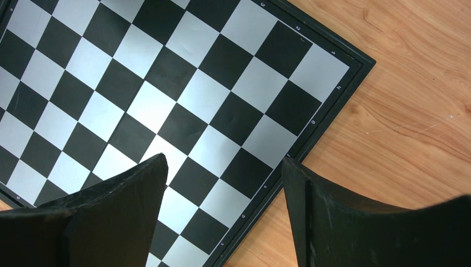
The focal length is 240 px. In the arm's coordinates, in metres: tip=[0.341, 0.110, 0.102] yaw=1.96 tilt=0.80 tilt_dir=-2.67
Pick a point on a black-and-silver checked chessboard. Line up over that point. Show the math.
Black-and-silver checked chessboard: pixel (211, 82)
Where the gripper would land: (233, 146)
Error right in the picture ≈ -0.019 m
Error up in the picture ≈ 0.057 m
Picture right, in the arm's axes = (cos(yaw), sin(yaw)) = (cos(1.96), sin(1.96)) = (-0.379, 0.925)
Picture up, in the arm's axes = (-sin(yaw), cos(yaw)) = (-0.925, -0.379)
Move = error right * picture right + error up * picture up = -0.019 * (-0.379, 0.925) + 0.057 * (-0.925, -0.379) = (-0.046, -0.039) m
New position = tip + move = (0.341, 0.110) + (-0.046, -0.039) = (0.295, 0.071) m
Length of the move = sqrt((-0.046)^2 + (-0.039)^2) = 0.060 m
Lined up to begin with (within 0.02 m)? 0.060 >= 0.02, so no
